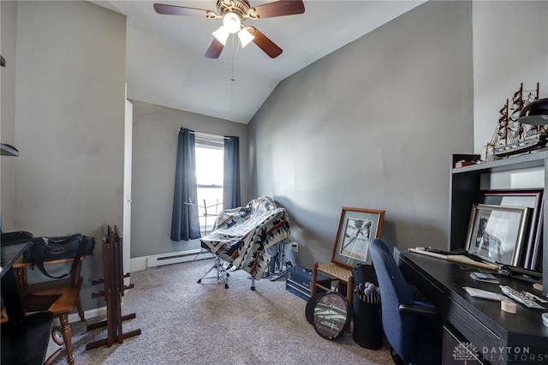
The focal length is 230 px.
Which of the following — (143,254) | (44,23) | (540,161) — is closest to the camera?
(540,161)

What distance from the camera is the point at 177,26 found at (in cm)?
243

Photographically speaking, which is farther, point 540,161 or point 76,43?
point 76,43

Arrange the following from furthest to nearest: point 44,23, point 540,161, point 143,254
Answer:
point 143,254 > point 44,23 > point 540,161

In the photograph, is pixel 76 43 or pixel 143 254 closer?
pixel 76 43

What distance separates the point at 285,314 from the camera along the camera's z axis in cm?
226

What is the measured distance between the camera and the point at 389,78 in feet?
7.34

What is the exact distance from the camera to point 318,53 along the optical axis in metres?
2.86

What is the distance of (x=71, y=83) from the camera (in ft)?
6.93

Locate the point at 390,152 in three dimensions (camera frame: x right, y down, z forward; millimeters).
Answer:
(1142, -289, 2219)

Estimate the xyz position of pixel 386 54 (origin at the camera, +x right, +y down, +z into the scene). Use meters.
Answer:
(1.12, -1.27, 2.25)

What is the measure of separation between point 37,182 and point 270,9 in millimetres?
2419

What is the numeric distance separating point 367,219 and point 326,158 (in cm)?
94

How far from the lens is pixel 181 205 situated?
3699 mm

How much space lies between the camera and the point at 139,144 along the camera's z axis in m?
3.47

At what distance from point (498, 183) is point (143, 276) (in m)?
3.93

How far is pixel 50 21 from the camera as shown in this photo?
2.02 meters

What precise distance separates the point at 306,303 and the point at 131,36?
3.49 m

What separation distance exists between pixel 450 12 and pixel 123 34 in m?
3.02

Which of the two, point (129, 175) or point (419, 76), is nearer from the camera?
point (419, 76)

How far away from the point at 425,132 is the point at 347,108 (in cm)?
93

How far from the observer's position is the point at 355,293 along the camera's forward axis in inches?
73.1

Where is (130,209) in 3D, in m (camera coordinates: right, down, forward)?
(-2.03, 0.38, 3.21)
